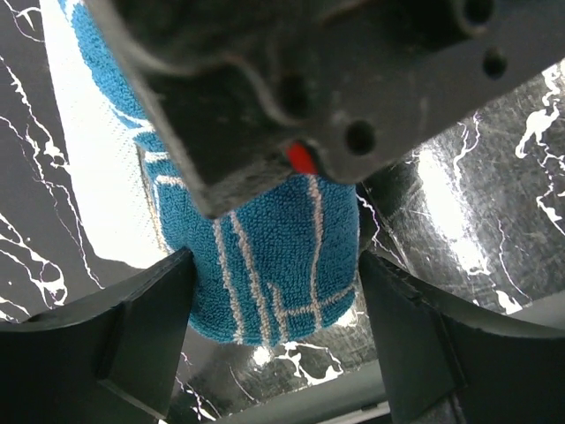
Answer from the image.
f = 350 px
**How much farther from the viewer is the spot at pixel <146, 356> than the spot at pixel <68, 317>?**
The spot at pixel <146, 356> sits deeper in the scene than the spot at pixel <68, 317>, by 21 mm.

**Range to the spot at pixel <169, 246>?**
The spot at pixel <169, 246> sits 151 mm from the camera.

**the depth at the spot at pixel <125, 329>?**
From the viewpoint of this photo, the spot at pixel <125, 329> is 81 mm away.

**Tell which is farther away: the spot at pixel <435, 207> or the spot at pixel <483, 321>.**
Looking at the spot at pixel <435, 207> and the spot at pixel <483, 321>, the one further back is the spot at pixel <435, 207>.

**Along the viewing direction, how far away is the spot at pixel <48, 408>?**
The distance between the lens and the spot at pixel <48, 408> is 60 mm.

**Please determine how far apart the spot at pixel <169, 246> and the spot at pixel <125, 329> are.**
Straight-line distance, the spot at pixel <169, 246> to the spot at pixel <125, 329>: 72 mm.

